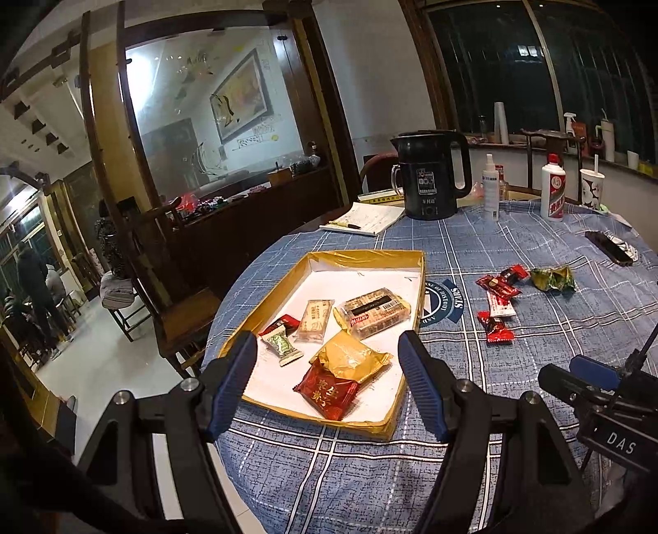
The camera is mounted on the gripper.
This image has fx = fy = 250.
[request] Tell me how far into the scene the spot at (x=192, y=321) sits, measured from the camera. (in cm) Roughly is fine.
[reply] About 100 cm
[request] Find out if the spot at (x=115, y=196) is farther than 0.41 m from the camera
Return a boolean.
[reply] True
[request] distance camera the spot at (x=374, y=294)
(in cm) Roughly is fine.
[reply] About 37 cm
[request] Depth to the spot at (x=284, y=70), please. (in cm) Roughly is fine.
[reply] About 146 cm
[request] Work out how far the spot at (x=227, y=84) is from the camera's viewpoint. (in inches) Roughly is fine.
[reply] About 48 in
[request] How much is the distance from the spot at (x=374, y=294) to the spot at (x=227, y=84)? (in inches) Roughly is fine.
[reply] About 65 in
